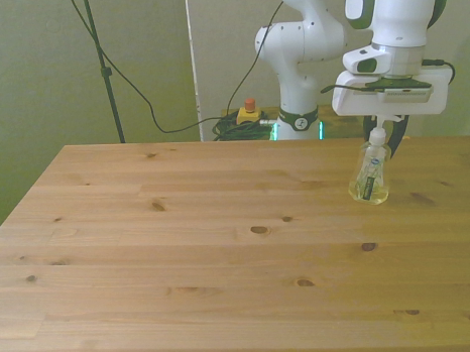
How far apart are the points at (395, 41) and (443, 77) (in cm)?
11.9
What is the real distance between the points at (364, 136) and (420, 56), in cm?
16.7
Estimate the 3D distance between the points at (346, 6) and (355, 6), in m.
0.040
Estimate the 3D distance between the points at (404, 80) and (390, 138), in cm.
12.7
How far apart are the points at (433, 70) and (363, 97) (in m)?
0.125
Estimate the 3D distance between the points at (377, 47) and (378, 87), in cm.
6.9
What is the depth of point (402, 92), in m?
0.694
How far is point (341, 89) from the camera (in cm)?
68.8
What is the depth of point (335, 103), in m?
0.705
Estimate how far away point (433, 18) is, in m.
0.713
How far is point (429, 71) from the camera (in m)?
0.683
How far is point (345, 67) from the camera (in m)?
0.681
